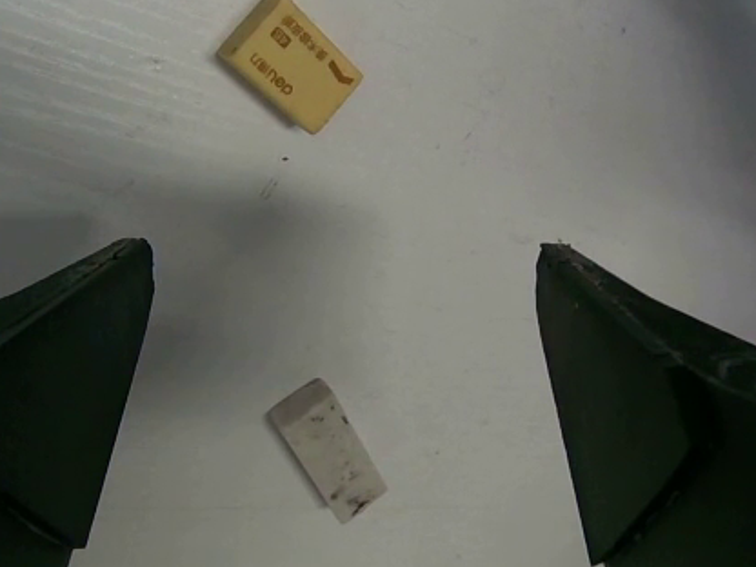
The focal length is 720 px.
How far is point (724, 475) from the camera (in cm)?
7.0
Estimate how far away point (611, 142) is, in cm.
26.8
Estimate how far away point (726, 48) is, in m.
0.281
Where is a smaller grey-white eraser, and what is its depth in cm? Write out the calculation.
Position in the image: (309, 417)
Opposite edges: (304, 468), (355, 433)
Apparent size = √((355 - 304)² + (468 - 433)²) = 62 px
Physical size ≈ 2.0 cm
Distance = focal length × physical size / apparent size = 720 × 2.0 / 62 = 23.2 cm
